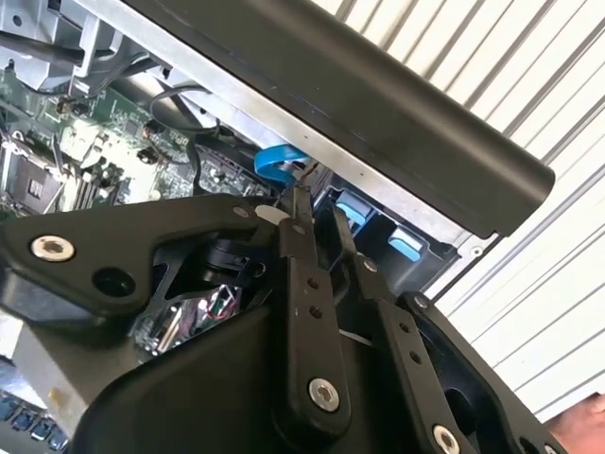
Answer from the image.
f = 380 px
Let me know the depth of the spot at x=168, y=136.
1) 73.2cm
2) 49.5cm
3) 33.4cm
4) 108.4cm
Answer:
3
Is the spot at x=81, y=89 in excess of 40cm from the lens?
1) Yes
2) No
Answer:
2
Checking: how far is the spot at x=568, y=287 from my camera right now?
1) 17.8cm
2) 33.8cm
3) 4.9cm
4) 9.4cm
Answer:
2
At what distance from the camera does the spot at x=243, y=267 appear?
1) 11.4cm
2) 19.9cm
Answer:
1
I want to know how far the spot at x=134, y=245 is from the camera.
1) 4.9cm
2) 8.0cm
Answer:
2
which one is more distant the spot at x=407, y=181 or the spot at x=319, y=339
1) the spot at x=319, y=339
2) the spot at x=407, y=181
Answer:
2
